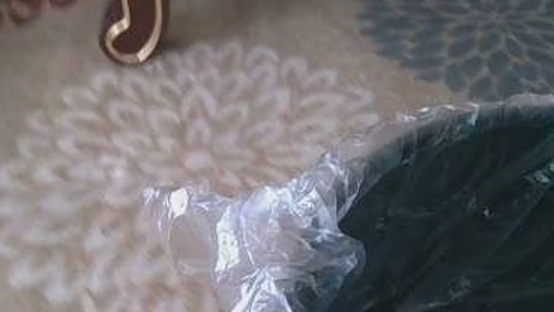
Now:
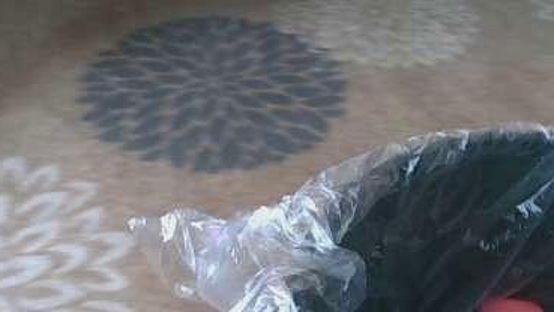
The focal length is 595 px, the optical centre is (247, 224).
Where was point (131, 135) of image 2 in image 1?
[408, 55]
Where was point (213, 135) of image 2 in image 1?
[493, 67]
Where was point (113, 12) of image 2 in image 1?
out of view
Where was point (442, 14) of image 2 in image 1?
out of view
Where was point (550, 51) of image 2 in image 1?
out of view
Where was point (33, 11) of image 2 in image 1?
out of view
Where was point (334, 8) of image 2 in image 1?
out of view
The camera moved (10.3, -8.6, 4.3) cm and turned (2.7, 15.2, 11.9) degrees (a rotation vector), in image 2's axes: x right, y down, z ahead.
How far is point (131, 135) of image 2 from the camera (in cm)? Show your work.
Same point in image 1: (408, 55)
Lens distortion: small
With the camera's turn undone = (408, 55) rotated by (-2.7, -15.2, -11.9) degrees = (213, 77)
Disparity in x = 213 − 131 = 82 px
Pixels from centre = 213 − 247 = -34 px
Depth = (focal length × move right − pixels from centre × move ahead) / disparity = (595 × 10.3 − (-34) × 4.3) / 82 = (6128.5 − (-146.2)) / 82 = 6274.7 / 82 = 76.5 cm
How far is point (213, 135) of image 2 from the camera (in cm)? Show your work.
Same point in image 1: (493, 67)
Lens distortion: small
With the camera's turn undone = (493, 67) rotated by (-2.7, -15.2, -11.9) degrees = (291, 77)
Disparity in x = 291 − 213 = 78 px
Pixels from centre = 291 − 247 = 44 px
Depth = (focal length × move right − pixels from centre × move ahead) / disparity = (595 × 10.3 − 44 × 4.3) / 78 = (6128.5 − 189.2) / 78 = 5939.3 / 78 = 76.1 cm
